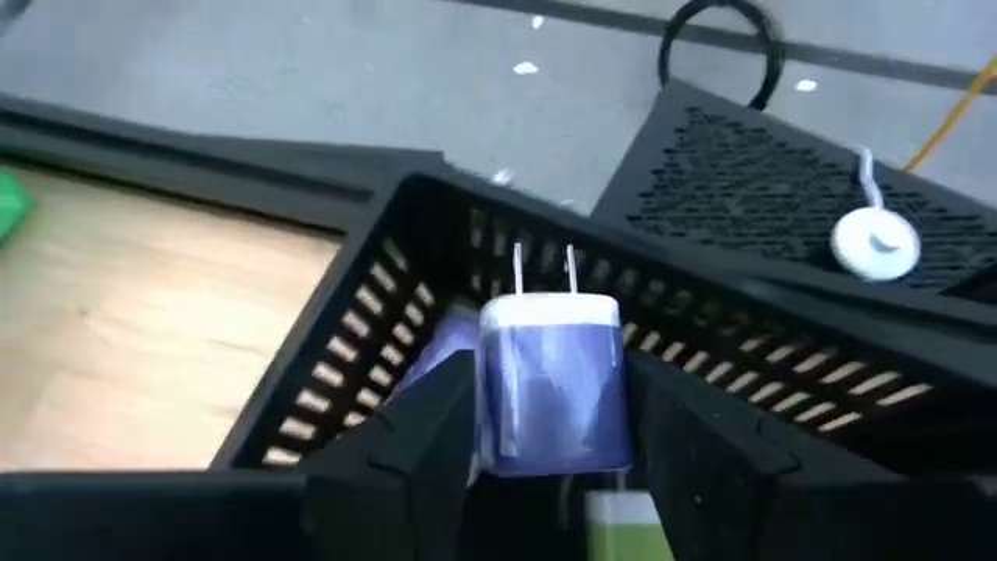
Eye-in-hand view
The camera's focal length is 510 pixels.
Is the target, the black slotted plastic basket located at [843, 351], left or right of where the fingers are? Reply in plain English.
Relative to my fingers, the black slotted plastic basket located at [843, 351] is on my right.
